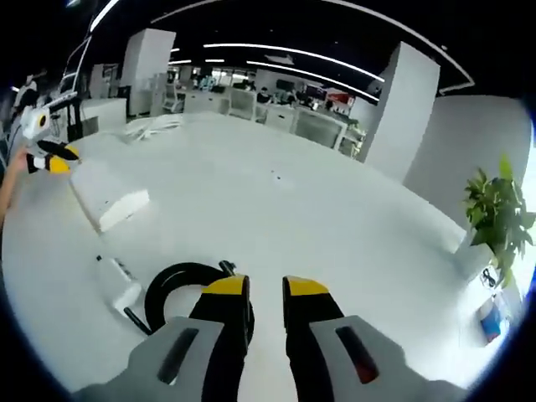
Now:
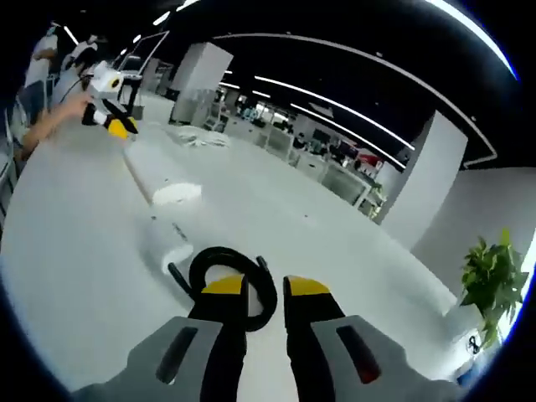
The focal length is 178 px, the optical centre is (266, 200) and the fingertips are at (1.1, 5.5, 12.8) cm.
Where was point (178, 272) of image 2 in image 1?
[134, 315]
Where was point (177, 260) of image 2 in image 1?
[129, 303]
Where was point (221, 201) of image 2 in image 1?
[175, 196]
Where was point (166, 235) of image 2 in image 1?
[111, 278]
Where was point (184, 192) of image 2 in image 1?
[130, 204]
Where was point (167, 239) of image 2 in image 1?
[112, 284]
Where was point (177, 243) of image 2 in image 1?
[123, 285]
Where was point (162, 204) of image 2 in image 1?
[112, 227]
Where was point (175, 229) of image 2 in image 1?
[119, 266]
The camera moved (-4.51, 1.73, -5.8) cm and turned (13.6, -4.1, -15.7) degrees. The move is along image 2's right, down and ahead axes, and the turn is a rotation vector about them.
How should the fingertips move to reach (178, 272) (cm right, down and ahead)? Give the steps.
Match in image 1: (134, 315)
Lens distortion: too large to triangulate
Depth by eye ~ 13.8 cm
Right of the camera ~ -8.0 cm
Down from the camera ~ 6.6 cm
From the fingertips = (right, down, depth) - fingertips = (-8.0, 6.6, 13.8) - (1.1, 5.5, 12.8) = (-9.1, 1.1, 1.0) cm
If I closed now, would that point be between the fingertips? no
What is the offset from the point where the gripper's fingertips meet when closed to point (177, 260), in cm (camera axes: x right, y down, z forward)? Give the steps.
Match in image 1: (129, 303)
Lens distortion: too large to triangulate
Depth by eye ~ 14.7 cm
Right of the camera ~ -8.5 cm
Down from the camera ~ 5.8 cm
From the fingertips = (right, down, depth) - fingertips = (-8.5, 5.8, 14.7) - (1.1, 5.5, 12.8) = (-9.6, 0.3, 1.9) cm
If I closed now, would that point be between the fingertips? no
